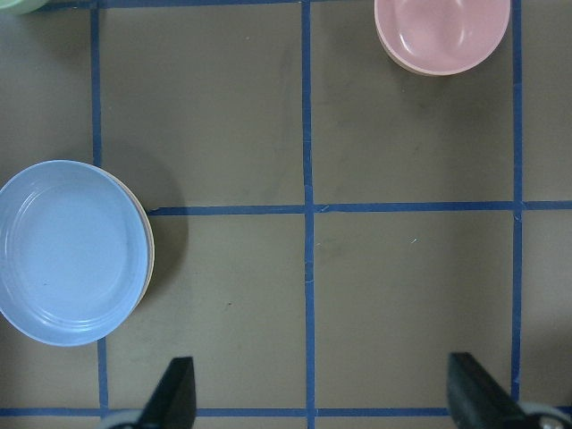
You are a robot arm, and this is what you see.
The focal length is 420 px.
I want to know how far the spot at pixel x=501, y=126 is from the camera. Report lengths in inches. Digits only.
18.5
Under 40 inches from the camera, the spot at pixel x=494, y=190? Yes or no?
yes
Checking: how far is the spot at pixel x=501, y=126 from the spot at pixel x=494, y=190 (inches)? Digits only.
2.9
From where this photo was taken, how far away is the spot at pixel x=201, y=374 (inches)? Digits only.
19.3
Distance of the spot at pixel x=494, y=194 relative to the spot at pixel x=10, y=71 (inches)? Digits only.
22.8
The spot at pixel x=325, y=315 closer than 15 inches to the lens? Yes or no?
no
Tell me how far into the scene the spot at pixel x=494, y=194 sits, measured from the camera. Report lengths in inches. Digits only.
18.6
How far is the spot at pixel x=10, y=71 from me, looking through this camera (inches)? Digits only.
19.1
